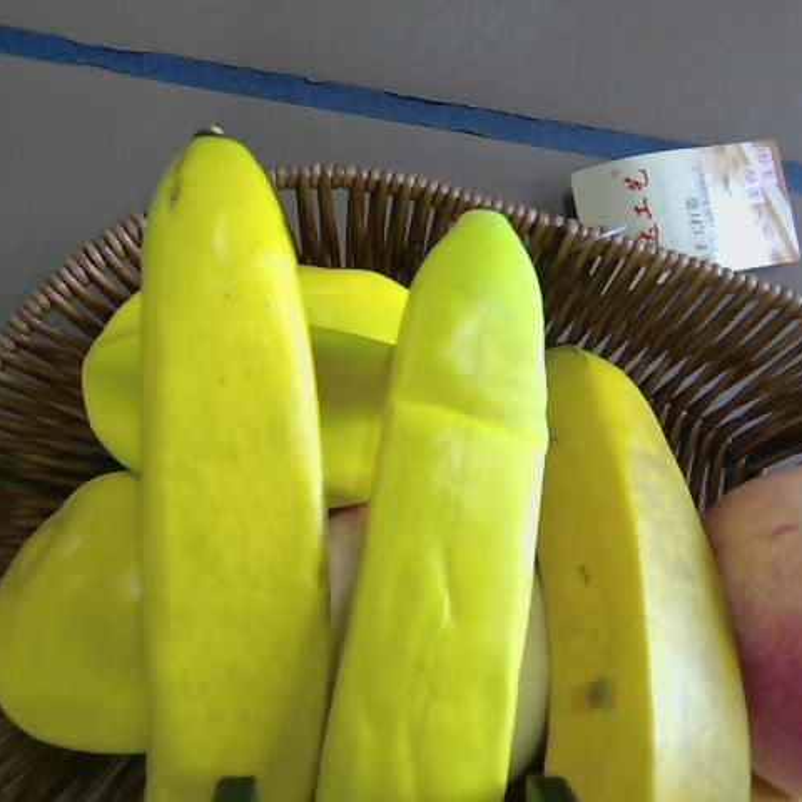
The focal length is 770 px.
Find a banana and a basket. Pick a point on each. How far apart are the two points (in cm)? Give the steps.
Banana: at (645, 719), depth ≈ 15.0 cm
Basket: at (742, 363), depth ≈ 22.9 cm
Gap in the image plane ≈ 9.6 cm
Depth gap = 22.9 - 15.0 = 7.9 cm
Straight-line distance = √(gap in the image plane² + depth gap²) = √(9.6² + 7.9²) = 12.4 cm
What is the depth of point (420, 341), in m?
0.16
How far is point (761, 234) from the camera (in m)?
0.25
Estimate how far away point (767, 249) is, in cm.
25.4
